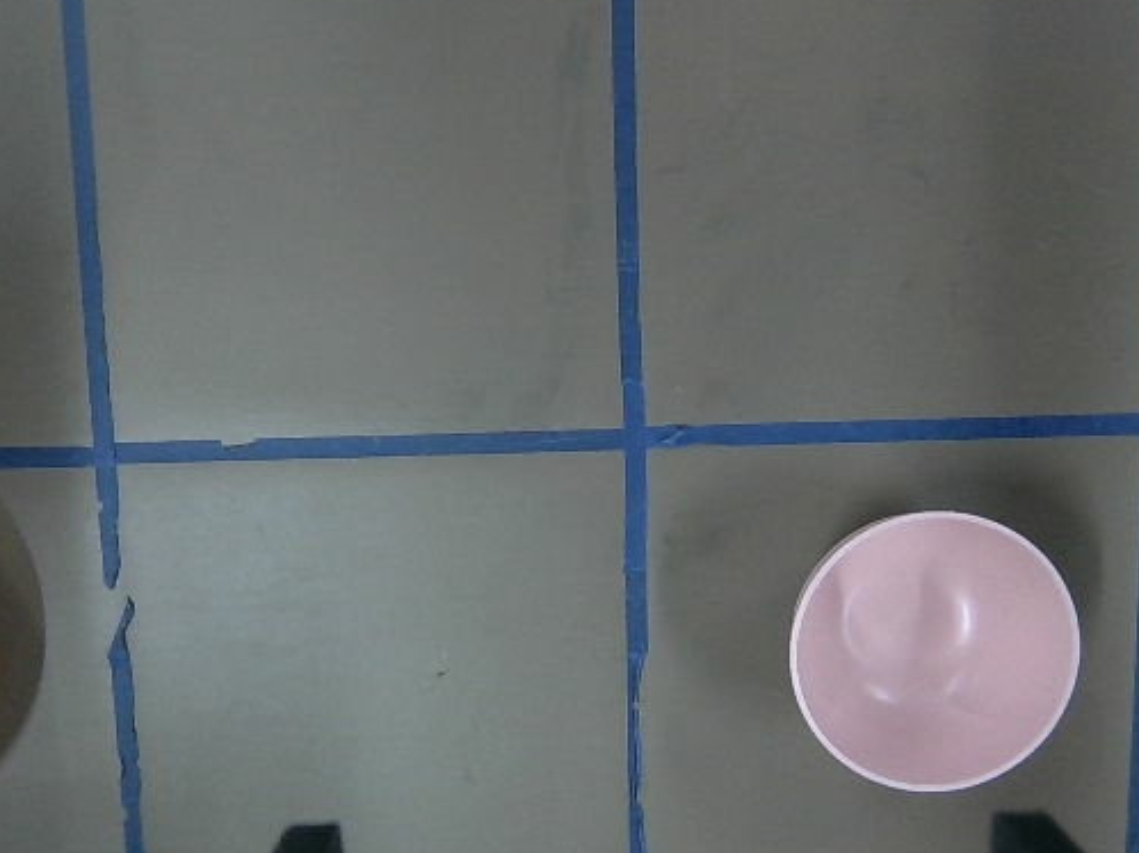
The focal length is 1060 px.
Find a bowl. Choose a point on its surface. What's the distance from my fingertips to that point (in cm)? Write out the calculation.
Where the fingertips would meet: at (661, 843), depth ≈ 16.0 cm
Bowl: at (934, 630), depth ≈ 48.6 cm
Ahead = object depth - fingertip depth = 48.6 - 16.0 = 32.6 cm
Right of the fingertips ≈ 15.0 cm
Down from the fingertips ≈ 2.0 cm
Distance = √(ahead² + right² + down²) = √(32.6² + 15.0² + 2.0²) = 35.9 cm
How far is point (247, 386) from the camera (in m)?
0.479
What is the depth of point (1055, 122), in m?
0.459
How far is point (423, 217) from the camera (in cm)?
46.8
